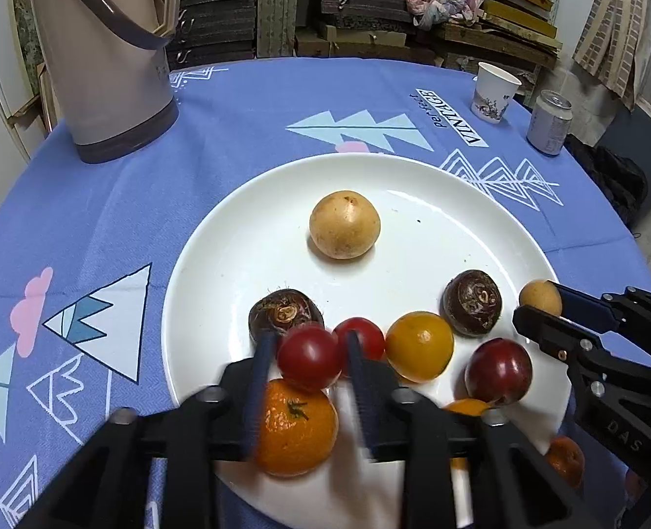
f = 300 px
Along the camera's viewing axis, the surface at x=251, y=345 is 16.6 cm out.
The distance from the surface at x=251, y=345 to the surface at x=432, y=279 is 12.9 cm.
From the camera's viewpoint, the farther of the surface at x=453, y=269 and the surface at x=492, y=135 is the surface at x=492, y=135.
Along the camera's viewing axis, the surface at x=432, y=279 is 20.3 cm out.
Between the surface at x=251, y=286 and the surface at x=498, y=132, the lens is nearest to the surface at x=251, y=286.
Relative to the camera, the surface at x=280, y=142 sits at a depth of 29.7 cm.
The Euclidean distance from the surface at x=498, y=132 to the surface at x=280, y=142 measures 32.7 cm.
